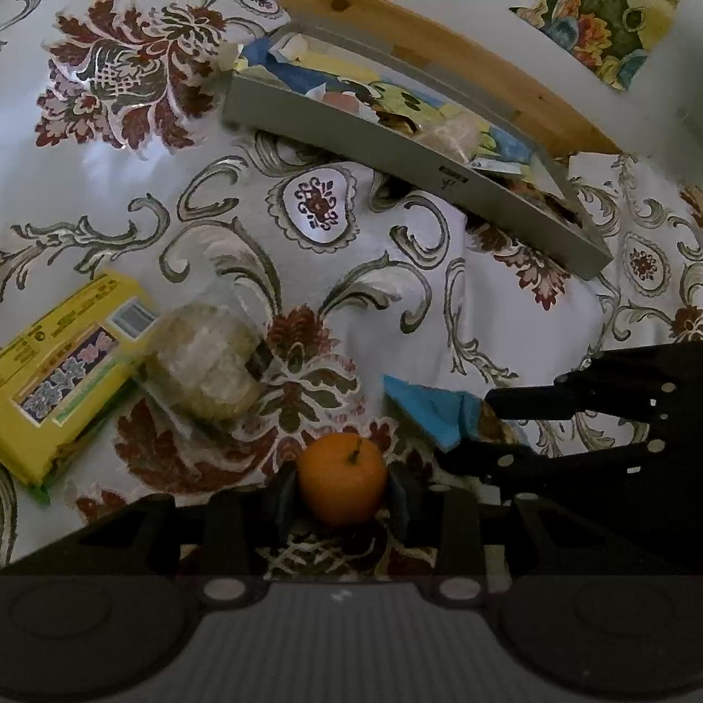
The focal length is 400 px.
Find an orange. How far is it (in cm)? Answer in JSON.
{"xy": [340, 469], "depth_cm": 13.9}
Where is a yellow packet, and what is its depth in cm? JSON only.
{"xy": [31, 406], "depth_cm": 11.1}
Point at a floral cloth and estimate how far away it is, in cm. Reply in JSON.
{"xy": [362, 279], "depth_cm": 21.7}
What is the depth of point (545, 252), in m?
0.305
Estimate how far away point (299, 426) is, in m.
0.186
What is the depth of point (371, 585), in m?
0.062
